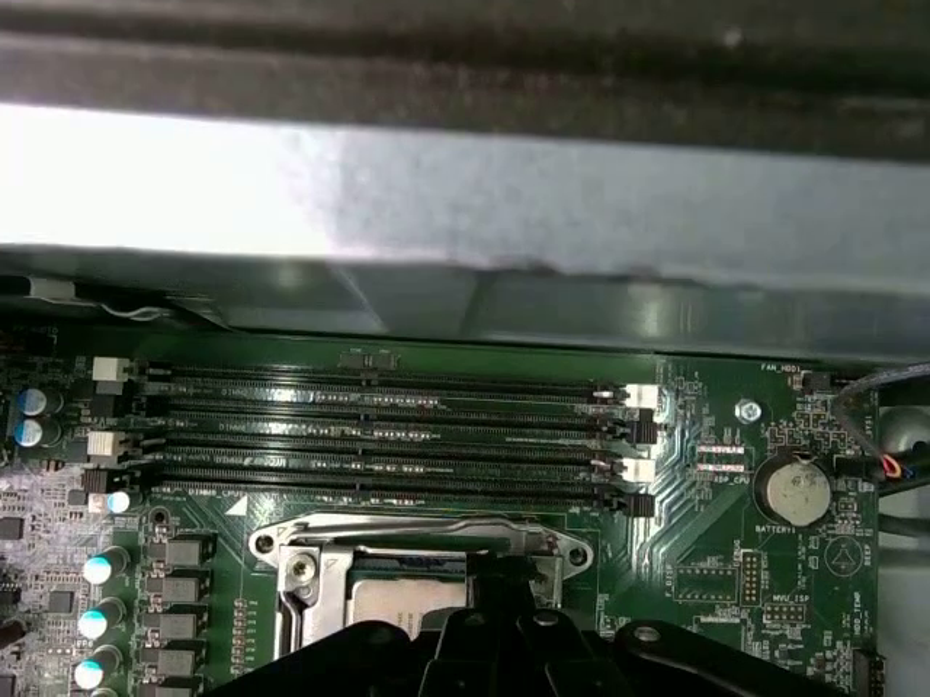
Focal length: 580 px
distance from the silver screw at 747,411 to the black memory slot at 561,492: 6.4 centimetres.
